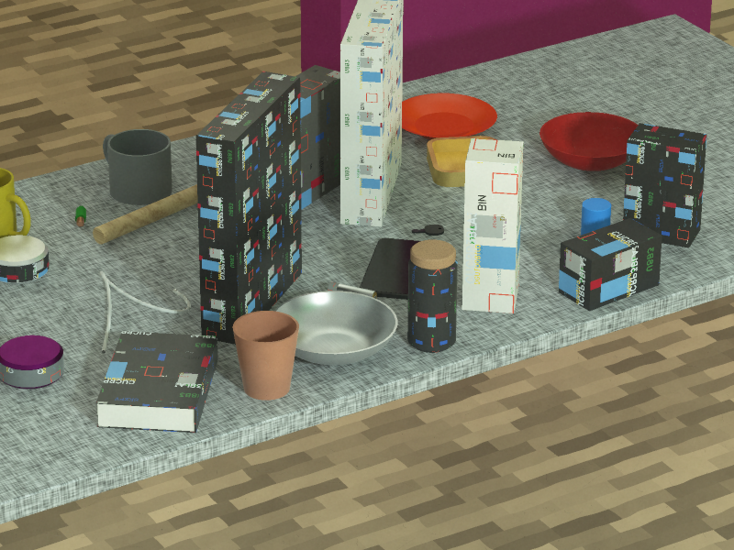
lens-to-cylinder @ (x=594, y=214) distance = 391 centimetres
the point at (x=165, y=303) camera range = 379 centimetres
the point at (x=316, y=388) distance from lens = 360 centimetres
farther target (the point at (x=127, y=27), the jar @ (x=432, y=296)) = The point at (x=127, y=27)
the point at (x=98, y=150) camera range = 575 centimetres
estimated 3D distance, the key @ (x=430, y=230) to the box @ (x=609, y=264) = 32 centimetres
